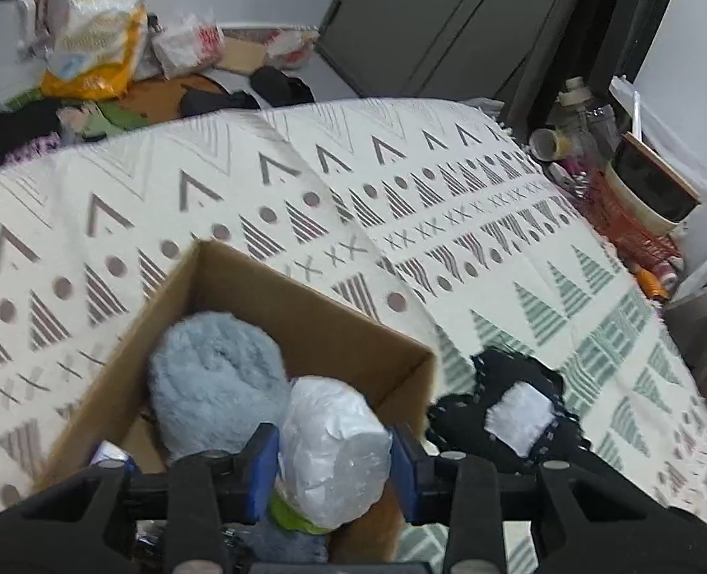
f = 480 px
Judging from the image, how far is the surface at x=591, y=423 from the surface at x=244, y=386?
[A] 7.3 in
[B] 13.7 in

B

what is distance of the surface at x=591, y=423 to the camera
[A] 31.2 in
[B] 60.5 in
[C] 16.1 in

C

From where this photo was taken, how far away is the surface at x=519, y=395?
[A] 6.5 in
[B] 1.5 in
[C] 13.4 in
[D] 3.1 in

A

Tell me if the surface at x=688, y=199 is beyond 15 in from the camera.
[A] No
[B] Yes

B

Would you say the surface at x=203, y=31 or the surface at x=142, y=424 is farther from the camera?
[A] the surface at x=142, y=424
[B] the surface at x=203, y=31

B

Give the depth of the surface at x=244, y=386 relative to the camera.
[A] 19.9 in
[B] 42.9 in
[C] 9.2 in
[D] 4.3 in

C

